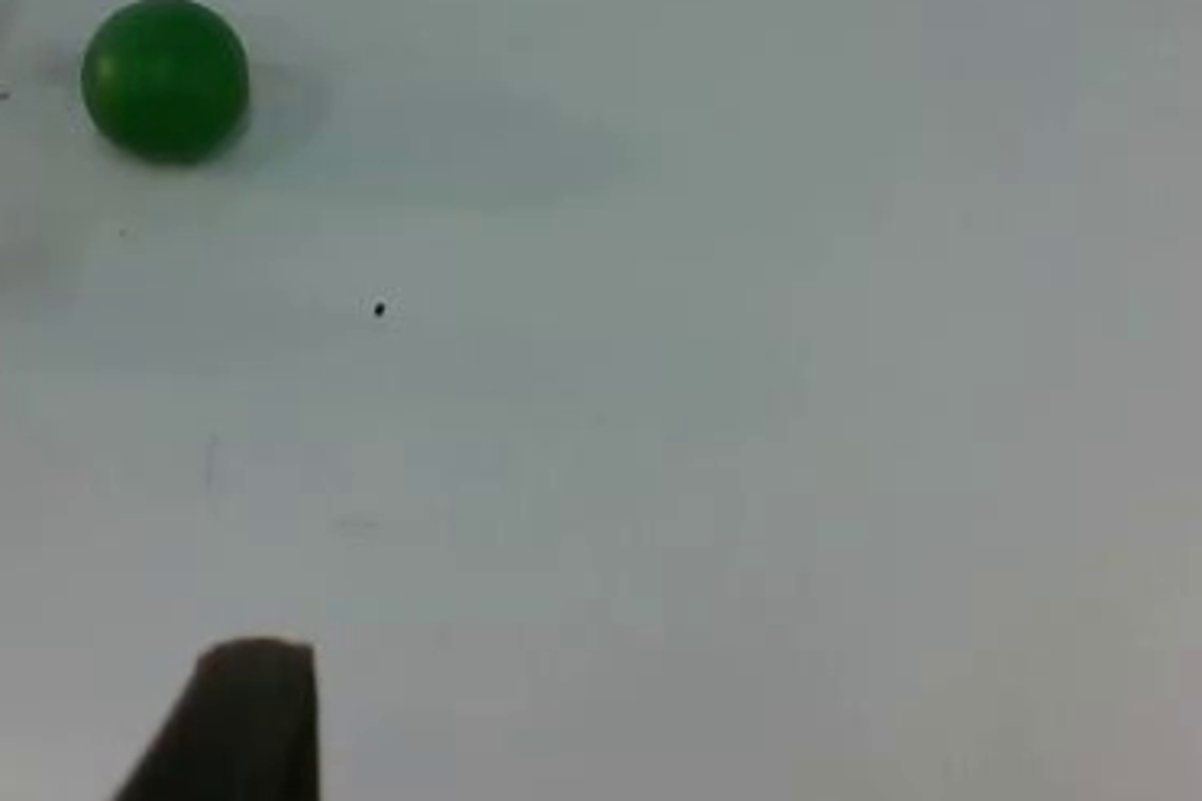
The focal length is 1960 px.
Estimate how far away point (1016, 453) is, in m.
0.46
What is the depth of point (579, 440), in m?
0.47
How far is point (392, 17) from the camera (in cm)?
56.1
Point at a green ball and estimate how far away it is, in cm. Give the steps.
Location: (163, 69)
Opposite edges: (82, 80), (247, 80)
Size in pixels = 247 - 82 = 165 px
Physical size ≈ 4.2 cm
Depth = focal length × physical size / size in pixels = 1960 × 4.2 / 165 = 49.9 cm
